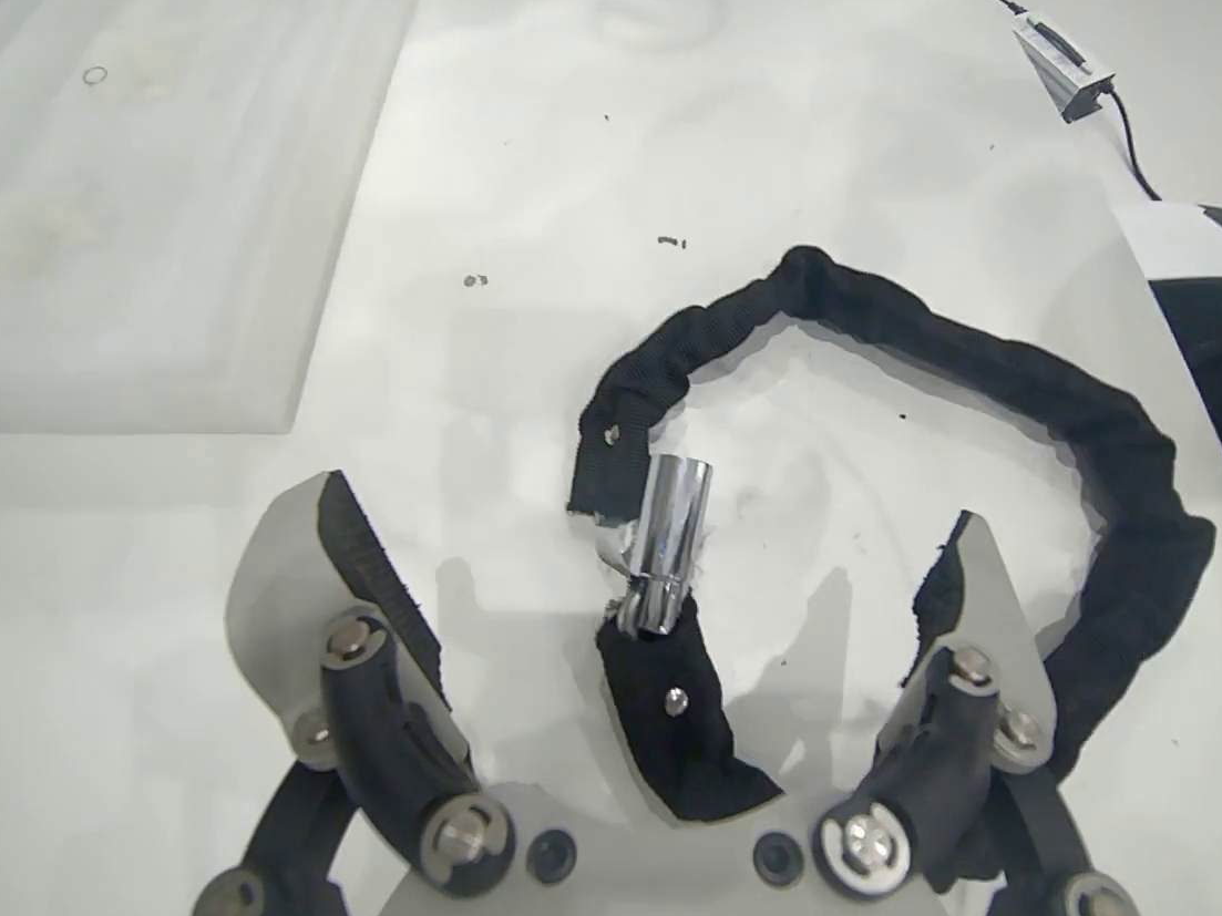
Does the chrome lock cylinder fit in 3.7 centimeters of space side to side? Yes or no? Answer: Yes.
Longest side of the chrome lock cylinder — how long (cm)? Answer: 5 centimeters.
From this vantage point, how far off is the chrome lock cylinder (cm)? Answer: 15 centimeters.
